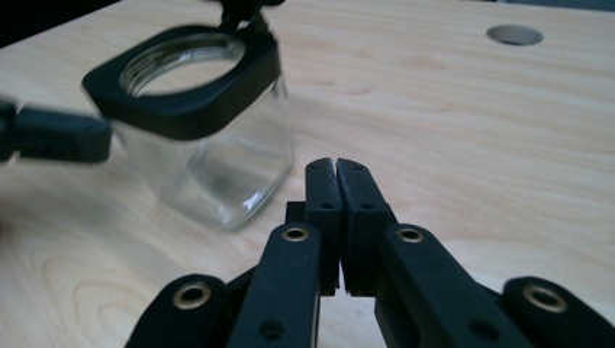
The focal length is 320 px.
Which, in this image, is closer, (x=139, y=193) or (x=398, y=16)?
(x=139, y=193)

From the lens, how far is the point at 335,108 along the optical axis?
0.821 ft

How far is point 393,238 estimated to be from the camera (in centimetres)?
7.1

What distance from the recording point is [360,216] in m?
0.077

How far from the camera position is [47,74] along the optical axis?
33.5 centimetres

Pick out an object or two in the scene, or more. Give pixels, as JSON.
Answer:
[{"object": "jar", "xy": [206, 145]}]

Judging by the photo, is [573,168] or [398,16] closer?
[573,168]

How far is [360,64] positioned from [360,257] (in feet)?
0.825

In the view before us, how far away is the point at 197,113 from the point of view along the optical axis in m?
0.119

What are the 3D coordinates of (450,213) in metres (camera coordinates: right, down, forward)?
(0.079, 0.022, 0.174)

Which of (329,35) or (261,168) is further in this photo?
(329,35)

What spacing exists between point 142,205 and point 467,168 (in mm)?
204

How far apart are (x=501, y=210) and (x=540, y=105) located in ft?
0.376

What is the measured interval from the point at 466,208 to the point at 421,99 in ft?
0.351

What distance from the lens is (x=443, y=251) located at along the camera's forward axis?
6.6cm

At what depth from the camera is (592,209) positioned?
0.169m

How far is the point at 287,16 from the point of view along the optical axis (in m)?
0.388

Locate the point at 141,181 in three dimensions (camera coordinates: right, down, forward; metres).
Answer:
(-0.111, 0.006, 0.211)
